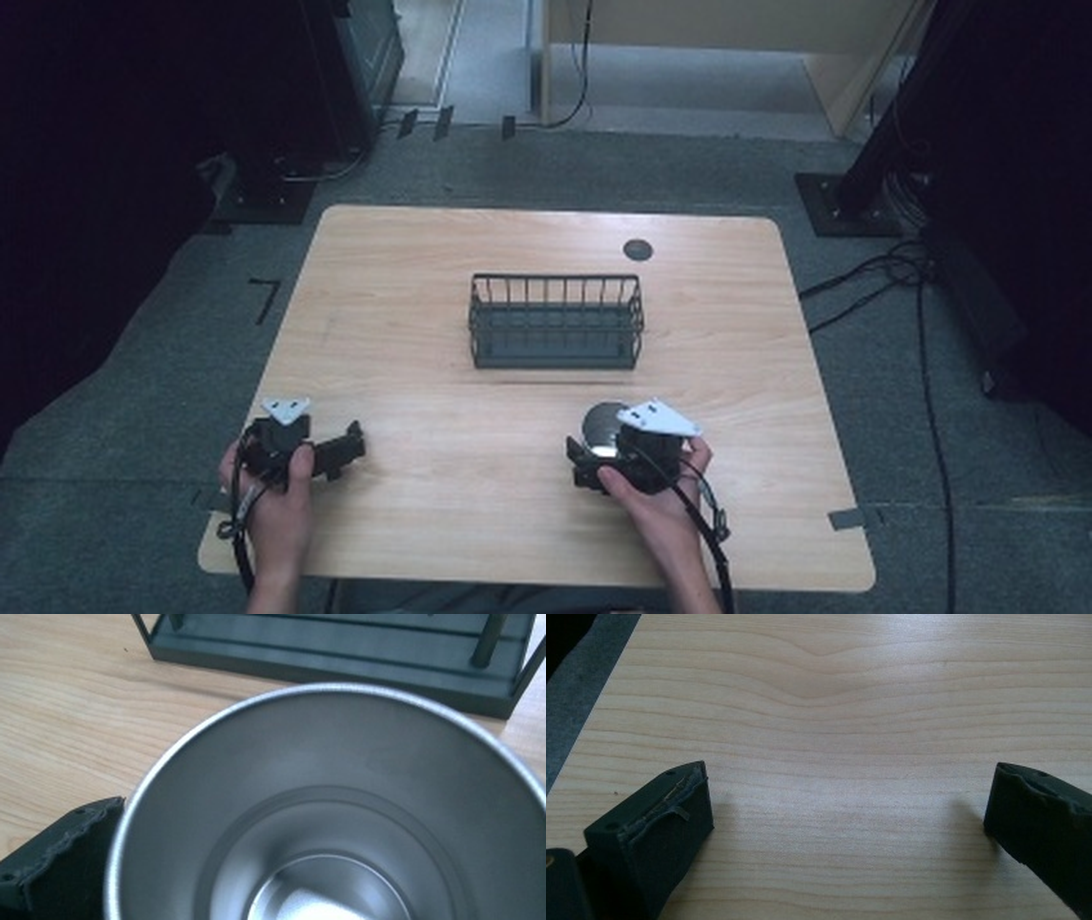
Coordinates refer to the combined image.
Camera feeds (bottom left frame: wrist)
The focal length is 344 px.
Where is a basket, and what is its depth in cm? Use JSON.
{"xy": [344, 636], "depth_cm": 19.7}
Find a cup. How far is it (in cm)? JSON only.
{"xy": [344, 834], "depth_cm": 9.1}
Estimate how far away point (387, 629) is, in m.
0.190
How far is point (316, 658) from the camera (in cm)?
19.7
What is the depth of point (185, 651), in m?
0.230
